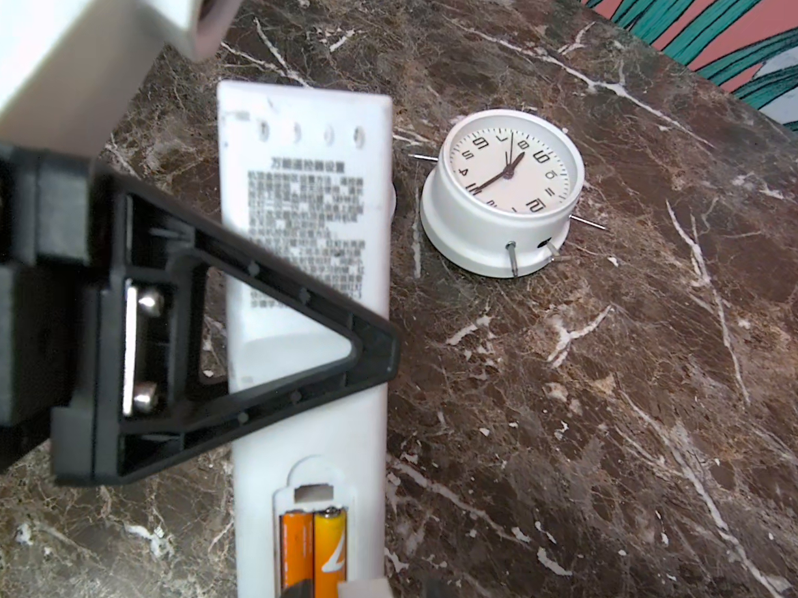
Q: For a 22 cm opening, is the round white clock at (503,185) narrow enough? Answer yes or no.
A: Yes.
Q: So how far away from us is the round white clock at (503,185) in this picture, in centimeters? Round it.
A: 31
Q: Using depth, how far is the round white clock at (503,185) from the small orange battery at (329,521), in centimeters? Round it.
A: 27
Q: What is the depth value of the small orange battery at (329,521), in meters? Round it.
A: 0.13
